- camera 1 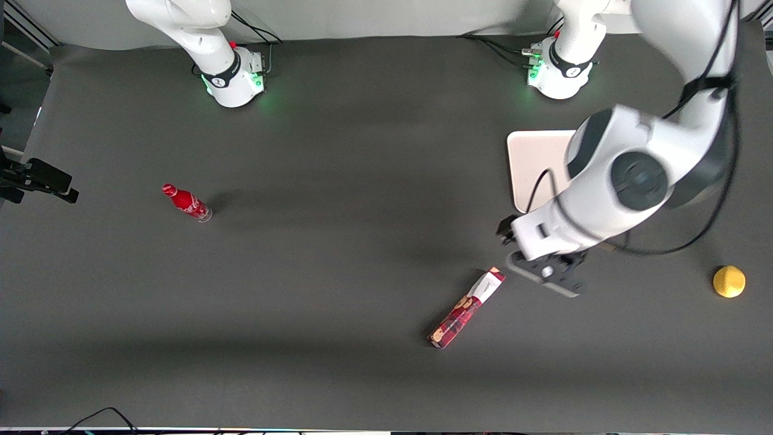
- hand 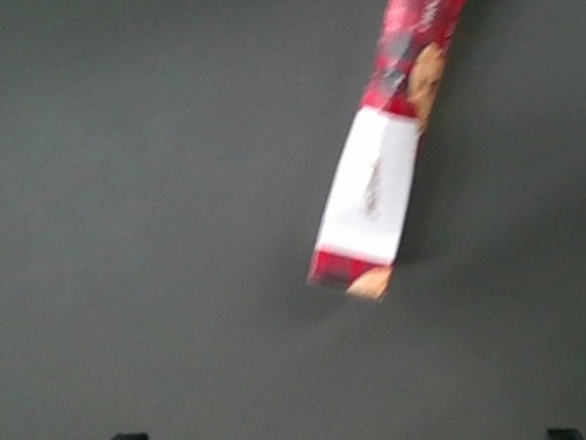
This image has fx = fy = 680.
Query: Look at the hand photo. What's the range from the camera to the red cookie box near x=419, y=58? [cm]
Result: The z-distance from the camera to the red cookie box near x=419, y=58 is 37.9 centimeters.
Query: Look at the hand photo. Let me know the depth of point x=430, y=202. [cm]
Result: Relative to the camera, point x=430, y=202 sits at a depth of 43.4 centimeters.
